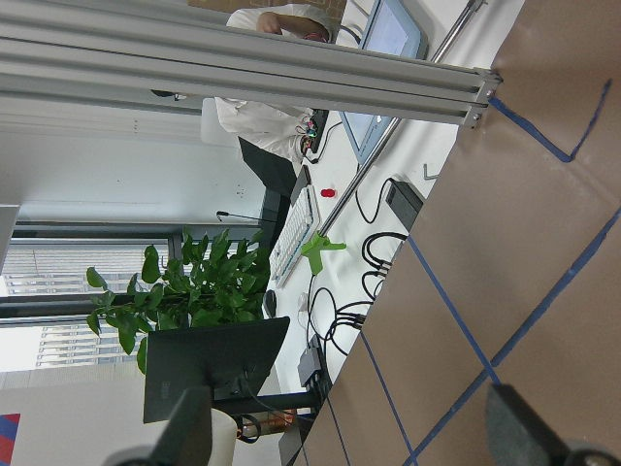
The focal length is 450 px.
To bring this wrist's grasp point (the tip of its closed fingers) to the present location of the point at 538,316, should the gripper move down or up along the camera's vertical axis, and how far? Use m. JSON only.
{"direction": "down", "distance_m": 0.031}

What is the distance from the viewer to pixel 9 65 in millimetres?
379

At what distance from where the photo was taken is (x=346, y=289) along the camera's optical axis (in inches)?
42.69

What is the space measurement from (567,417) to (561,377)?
0.039 metres

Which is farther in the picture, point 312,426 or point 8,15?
point 312,426

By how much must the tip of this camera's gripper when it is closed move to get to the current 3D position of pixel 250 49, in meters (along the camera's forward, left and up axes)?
(0.260, 0.069, 0.229)

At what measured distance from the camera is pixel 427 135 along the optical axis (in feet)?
2.582

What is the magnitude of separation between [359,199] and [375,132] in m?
0.177

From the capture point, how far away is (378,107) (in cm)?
50.0

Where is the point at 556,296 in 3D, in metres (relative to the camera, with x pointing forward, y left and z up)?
(0.456, -0.247, -0.064)

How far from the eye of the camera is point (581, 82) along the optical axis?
43.1 cm

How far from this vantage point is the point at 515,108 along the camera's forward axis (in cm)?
50.5

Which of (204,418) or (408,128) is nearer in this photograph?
(204,418)

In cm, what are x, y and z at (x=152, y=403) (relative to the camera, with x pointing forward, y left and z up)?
(114.7, 40.6, -43.3)

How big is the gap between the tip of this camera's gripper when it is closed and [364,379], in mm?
715

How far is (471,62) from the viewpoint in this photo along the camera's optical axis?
2.244ft

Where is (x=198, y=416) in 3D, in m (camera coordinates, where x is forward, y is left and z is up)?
(0.130, 0.033, -0.053)

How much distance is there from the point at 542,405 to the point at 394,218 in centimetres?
47.3

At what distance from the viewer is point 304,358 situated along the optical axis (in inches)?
50.74

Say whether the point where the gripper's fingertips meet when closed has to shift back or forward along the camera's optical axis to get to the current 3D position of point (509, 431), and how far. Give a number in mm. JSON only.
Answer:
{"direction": "back", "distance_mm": 33}

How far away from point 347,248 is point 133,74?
73.9 cm

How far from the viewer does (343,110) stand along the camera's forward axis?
492 millimetres

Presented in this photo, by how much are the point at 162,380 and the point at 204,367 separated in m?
0.102

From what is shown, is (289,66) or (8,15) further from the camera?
(289,66)

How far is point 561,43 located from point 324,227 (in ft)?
2.011

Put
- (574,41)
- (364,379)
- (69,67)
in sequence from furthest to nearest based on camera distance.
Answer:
(364,379) > (574,41) > (69,67)

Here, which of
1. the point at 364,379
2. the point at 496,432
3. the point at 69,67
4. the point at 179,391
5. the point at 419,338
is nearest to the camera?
the point at 496,432
